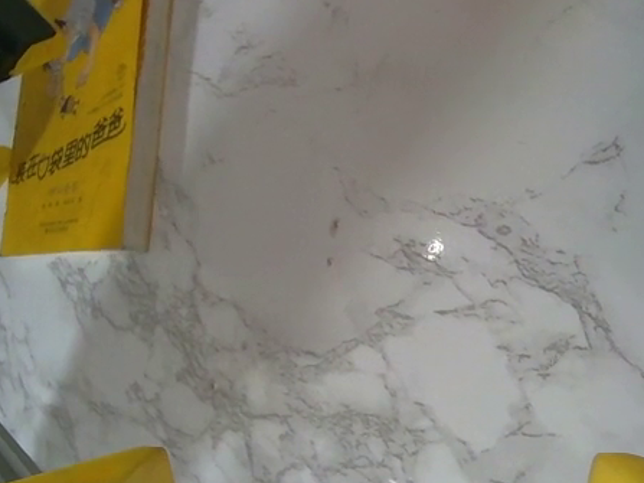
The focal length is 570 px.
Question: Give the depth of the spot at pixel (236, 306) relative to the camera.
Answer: 28.4 cm.

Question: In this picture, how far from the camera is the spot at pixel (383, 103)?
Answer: 25.1 cm.

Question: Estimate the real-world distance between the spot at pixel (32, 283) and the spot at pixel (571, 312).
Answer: 34.8 cm.

